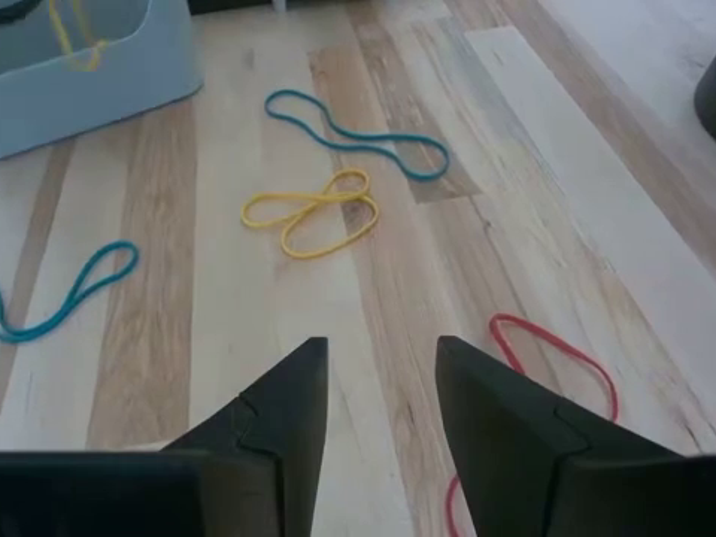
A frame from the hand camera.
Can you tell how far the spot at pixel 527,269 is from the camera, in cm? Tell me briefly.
It's about 25.5cm away.
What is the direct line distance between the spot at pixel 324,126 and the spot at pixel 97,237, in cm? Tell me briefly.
They're about 16.4cm apart.
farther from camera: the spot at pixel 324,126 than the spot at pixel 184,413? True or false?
true
